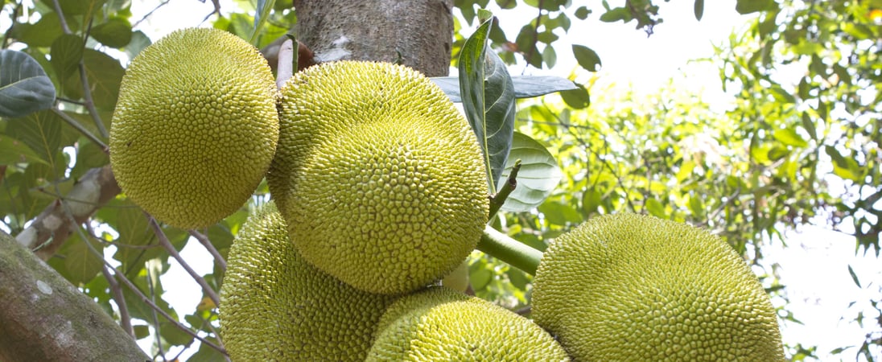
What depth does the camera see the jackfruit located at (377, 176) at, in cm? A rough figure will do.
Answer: ~106 cm
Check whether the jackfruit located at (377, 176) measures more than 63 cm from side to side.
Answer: no
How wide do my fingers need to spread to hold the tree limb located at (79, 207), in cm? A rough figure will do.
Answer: ~6 cm
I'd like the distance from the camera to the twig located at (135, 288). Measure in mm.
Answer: ~1626 mm
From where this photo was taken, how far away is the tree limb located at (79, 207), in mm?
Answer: ~1901 mm
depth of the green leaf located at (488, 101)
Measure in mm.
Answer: ~1257 mm
